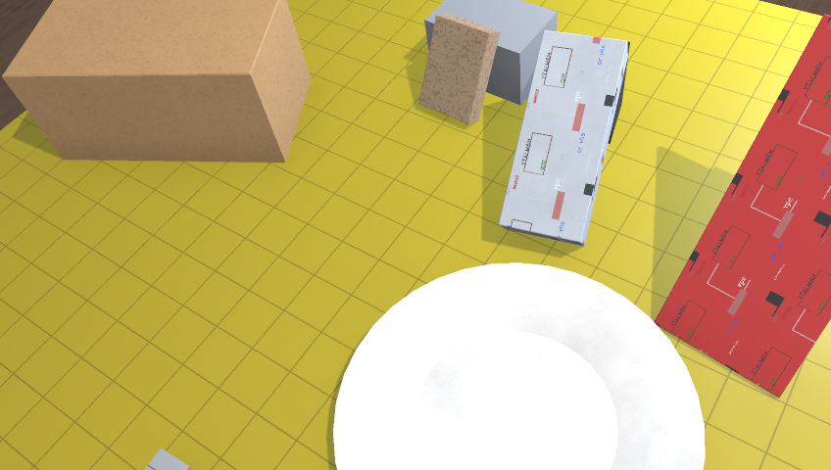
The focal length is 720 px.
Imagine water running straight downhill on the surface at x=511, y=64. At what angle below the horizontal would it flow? 90°
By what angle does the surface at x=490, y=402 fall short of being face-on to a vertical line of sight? 0°
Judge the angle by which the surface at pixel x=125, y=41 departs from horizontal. 0°
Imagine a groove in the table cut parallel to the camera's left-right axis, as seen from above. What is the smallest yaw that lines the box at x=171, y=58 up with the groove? 7°
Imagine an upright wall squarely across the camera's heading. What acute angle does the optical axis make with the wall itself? 37°
